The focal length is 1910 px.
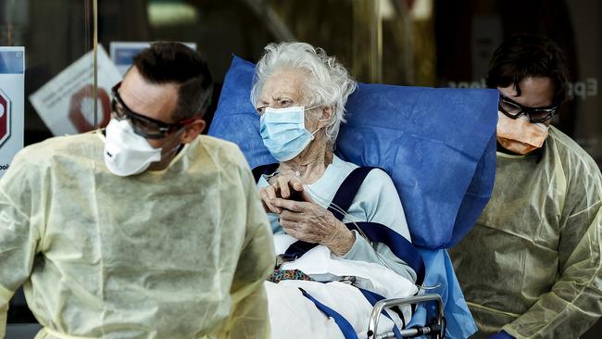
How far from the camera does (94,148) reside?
4.62 meters

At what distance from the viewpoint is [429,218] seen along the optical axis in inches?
273

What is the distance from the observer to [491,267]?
24.6 feet

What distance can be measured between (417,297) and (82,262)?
199 centimetres

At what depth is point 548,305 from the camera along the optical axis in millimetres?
7244

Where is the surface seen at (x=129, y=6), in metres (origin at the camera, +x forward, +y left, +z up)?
(10.02, 0.90, 0.85)

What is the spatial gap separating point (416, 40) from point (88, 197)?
6236 millimetres

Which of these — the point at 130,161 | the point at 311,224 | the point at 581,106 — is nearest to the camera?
the point at 130,161

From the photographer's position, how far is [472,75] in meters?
10.4

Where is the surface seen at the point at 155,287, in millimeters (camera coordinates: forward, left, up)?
(4649, 354, -287)

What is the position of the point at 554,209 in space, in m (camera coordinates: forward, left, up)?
(7.31, -0.97, -0.15)

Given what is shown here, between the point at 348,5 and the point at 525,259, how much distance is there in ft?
12.1

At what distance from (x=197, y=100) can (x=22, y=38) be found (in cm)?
224

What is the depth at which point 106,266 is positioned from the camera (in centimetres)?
455

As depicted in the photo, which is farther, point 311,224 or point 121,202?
point 311,224

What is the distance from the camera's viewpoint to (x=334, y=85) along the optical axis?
23.8ft

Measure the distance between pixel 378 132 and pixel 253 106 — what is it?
59 centimetres

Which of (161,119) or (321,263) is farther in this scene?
(321,263)

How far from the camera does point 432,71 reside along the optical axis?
34.5ft

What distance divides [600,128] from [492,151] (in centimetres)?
326

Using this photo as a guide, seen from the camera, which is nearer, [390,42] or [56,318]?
[56,318]

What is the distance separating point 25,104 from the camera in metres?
6.63

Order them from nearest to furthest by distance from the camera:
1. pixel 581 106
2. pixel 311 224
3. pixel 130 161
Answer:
pixel 130 161 → pixel 311 224 → pixel 581 106
